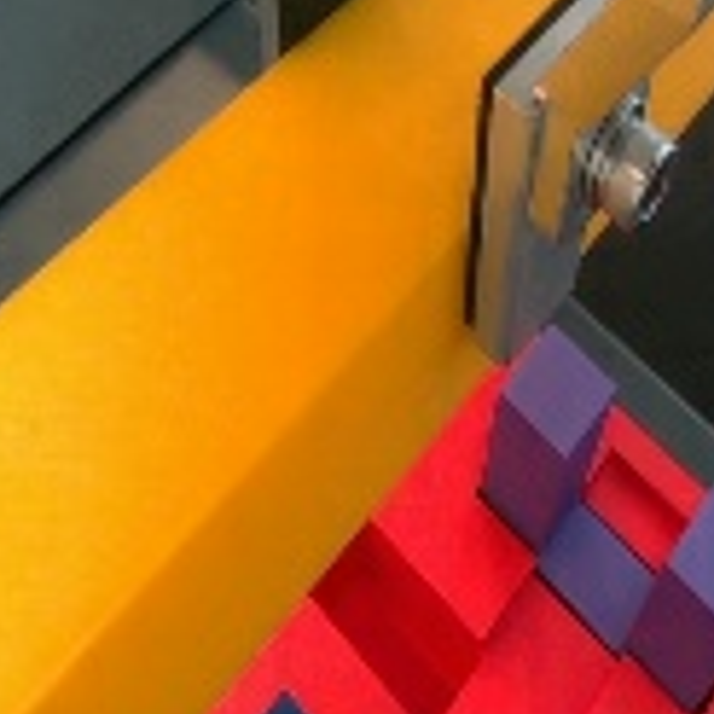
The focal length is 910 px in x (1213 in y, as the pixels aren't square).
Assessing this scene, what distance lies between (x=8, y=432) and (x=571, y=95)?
7.0 centimetres

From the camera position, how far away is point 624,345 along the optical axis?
0.454 meters

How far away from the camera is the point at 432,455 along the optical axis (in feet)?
1.198

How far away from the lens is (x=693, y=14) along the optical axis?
0.324 ft

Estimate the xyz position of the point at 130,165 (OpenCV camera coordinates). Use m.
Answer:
(-0.124, -0.078, 0.499)

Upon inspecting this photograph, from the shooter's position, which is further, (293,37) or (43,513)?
(293,37)

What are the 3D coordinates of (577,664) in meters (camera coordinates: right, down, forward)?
(0.083, 0.087, 0.339)

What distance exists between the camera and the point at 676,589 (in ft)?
0.949

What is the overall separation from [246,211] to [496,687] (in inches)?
9.76

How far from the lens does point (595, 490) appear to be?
1.223 ft

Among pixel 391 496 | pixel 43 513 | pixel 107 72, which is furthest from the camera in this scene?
pixel 107 72

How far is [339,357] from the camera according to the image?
11.2cm

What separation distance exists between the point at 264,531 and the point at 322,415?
1.3 centimetres

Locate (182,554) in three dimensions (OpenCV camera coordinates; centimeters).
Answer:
(-1.9, 1.6, 10.0)

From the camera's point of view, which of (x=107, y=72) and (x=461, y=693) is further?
(x=107, y=72)

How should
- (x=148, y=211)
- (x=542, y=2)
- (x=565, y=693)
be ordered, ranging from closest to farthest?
(x=148, y=211)
(x=542, y=2)
(x=565, y=693)

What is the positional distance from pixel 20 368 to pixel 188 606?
0.030 m

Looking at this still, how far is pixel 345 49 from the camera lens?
13.9 centimetres

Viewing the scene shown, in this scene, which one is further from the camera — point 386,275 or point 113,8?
point 113,8

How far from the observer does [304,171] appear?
0.417 ft

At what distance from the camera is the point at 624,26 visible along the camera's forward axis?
0.104 m

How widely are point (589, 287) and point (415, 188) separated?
13.73 inches
